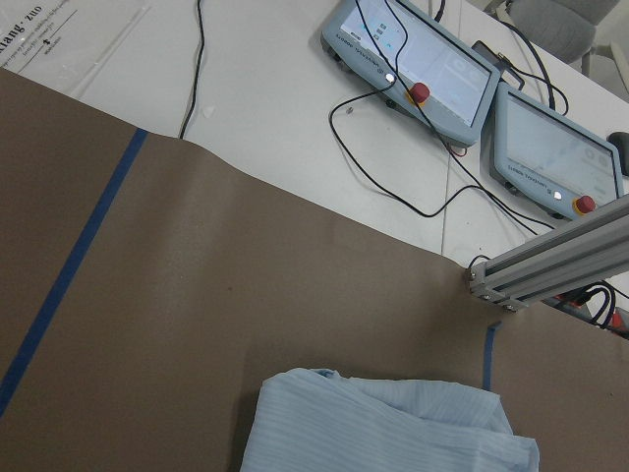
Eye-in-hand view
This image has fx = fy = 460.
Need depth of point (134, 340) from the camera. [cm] 34.2 cm
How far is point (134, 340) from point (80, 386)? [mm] 46 mm
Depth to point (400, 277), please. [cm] 46.9 cm
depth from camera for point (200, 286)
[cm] 38.0 cm
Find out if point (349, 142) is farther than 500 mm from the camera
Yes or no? Yes
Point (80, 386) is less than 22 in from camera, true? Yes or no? Yes
